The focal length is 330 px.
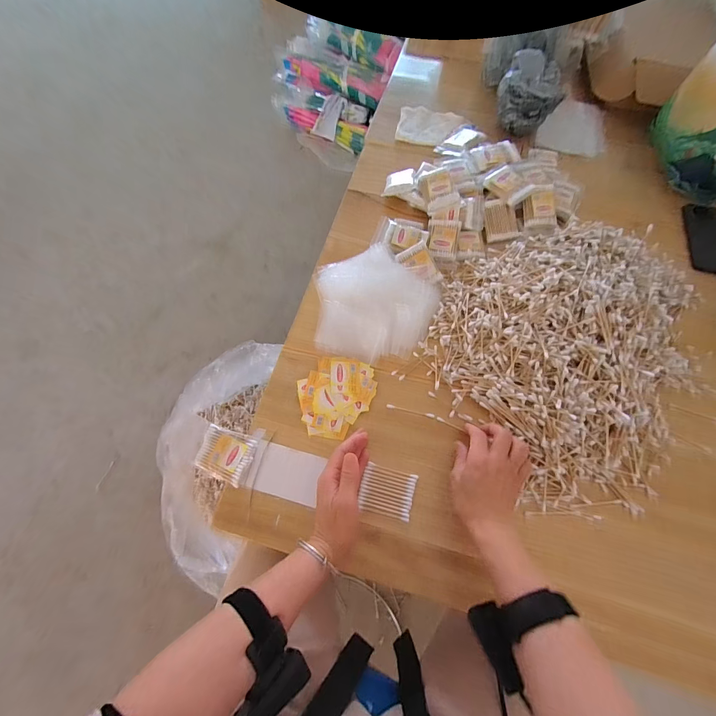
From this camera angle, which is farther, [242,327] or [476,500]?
[242,327]

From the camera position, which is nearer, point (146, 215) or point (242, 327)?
point (242, 327)

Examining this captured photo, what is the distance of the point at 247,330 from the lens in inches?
46.69

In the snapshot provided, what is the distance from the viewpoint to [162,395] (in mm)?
1060

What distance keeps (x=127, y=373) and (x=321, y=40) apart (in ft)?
5.26

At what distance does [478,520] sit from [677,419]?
0.36 m

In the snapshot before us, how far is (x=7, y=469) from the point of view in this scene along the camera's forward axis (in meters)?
1.04

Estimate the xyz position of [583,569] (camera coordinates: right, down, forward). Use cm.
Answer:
(28.2, 26.4, 41.6)

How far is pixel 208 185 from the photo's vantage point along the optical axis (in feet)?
5.34

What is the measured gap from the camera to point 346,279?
0.53 metres

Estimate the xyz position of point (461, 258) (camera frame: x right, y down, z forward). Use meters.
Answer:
(0.179, -0.173, 0.579)

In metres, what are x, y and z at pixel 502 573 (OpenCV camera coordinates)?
(0.143, 0.213, 0.330)

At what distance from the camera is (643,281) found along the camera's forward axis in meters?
0.51

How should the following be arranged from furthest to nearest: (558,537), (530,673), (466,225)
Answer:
(466,225), (558,537), (530,673)

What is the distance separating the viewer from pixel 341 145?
1478mm

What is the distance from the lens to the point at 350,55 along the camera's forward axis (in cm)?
140.7

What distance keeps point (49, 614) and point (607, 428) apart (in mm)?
1299

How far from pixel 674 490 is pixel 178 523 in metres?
0.89

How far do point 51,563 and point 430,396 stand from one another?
1100 mm

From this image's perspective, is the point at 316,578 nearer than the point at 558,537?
Yes

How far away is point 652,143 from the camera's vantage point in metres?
0.70

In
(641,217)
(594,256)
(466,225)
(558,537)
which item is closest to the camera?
(558,537)

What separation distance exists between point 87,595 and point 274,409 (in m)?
0.85
